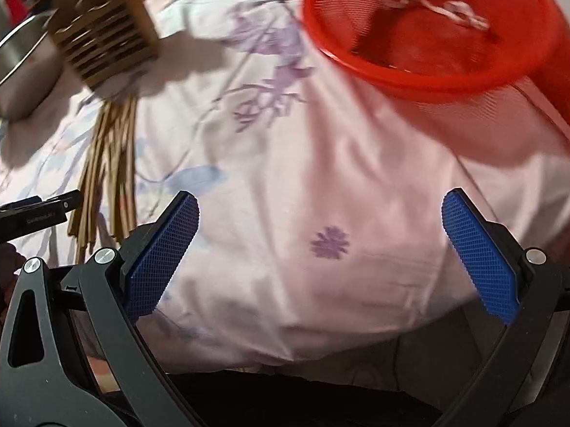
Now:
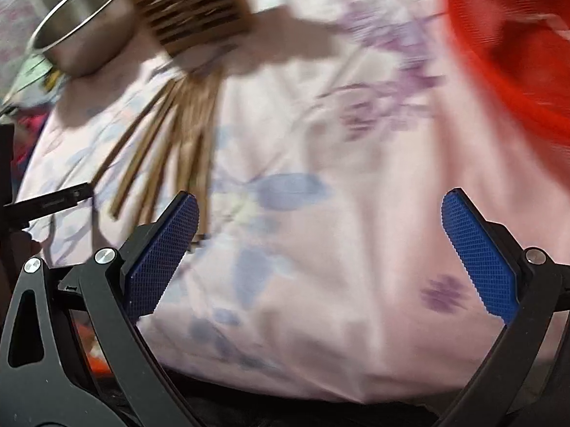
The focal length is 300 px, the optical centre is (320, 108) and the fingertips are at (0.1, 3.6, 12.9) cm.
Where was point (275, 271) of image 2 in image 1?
[190, 247]
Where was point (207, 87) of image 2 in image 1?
[125, 109]
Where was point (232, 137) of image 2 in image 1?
[146, 147]
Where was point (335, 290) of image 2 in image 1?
[239, 255]
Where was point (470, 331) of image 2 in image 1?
[360, 274]
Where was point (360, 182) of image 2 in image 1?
[250, 164]
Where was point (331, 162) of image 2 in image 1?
[225, 152]
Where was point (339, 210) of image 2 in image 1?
[235, 189]
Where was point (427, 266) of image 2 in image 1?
[313, 222]
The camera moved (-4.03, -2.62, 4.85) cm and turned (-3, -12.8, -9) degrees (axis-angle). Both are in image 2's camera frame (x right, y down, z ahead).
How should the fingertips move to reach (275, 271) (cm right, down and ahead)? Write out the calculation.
Match in image 1: (190, 247)
Lens distortion: noticeable, but triangulation still works here
Corrected for the turn = (190, 247) rotated by (3, 12.8, 9) degrees = (249, 204)
Parallax in y = 204 - 271 = -67 px
Pixels from centre = 204 - 108 = 96 px
Depth = (focal length · move down - pixels from centre · move ahead) / parallax = (300 · (-2.62) - 96 · 4.85) / (-67) = (-786 - 465.6) / (-67) = -1251.6 / (-67) = 18.7 cm
Right of the camera ≈ -3.2 cm
Down from the camera ≈ 11.5 cm
Offset = (right, down, depth) - fingertips = (-3.2, 11.5, 18.7) - (0.1, 3.6, 12.9) = (-3.3, 7.9, 5.8) cm
Between the fingers? no
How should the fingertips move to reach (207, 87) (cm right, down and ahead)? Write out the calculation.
Match in image 1: (125, 109)
Lens distortion: too large to triangulate
Estimated depth ≈ 33.6 cm
Right of the camera ≈ -13.4 cm
Down from the camera ≈ -2.5 cm
Offset = (right, down, depth) - fingertips = (-13.4, -2.5, 33.6) - (0.1, 3.6, 12.9) = (-13.5, -6.1, 20.7) cm
Between the fingers? no
